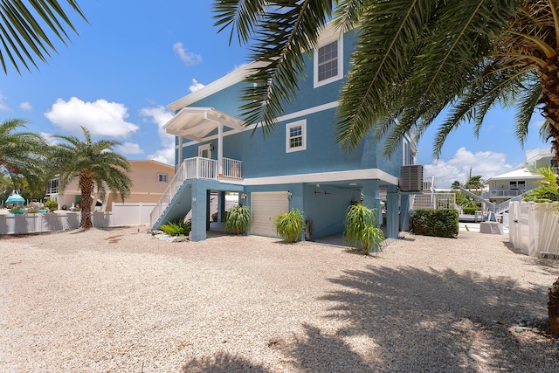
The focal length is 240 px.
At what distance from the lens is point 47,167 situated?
45.8 feet

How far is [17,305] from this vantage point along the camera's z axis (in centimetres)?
462

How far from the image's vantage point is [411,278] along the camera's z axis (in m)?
6.34

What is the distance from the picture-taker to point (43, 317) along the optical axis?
4.12 metres

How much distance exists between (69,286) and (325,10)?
24.1ft

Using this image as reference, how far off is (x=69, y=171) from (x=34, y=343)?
46.5 ft

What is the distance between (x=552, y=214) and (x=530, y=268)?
2.40m

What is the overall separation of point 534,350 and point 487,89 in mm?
4866

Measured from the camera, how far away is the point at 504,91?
5.77 metres

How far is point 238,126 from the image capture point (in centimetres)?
1357

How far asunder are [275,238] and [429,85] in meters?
9.80

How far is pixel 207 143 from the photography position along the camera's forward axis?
1584 centimetres

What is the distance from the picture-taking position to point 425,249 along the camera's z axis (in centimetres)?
1003

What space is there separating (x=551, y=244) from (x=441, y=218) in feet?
16.4

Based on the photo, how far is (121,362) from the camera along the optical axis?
2998 millimetres

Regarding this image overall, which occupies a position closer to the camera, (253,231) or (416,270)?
(416,270)

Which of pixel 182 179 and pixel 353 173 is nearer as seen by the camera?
pixel 353 173

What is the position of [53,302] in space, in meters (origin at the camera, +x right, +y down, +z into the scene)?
(-4.39, 2.26, 4.73)

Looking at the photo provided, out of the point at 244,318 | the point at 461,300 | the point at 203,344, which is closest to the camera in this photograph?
the point at 203,344

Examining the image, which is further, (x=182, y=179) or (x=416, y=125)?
(x=182, y=179)

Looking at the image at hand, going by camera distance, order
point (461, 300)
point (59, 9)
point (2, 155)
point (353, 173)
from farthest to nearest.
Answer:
point (2, 155)
point (353, 173)
point (461, 300)
point (59, 9)

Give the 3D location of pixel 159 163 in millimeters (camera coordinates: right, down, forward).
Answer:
(-12796, -2420, 25875)

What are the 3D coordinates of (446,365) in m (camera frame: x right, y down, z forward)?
(1.99, 2.14, 2.90)
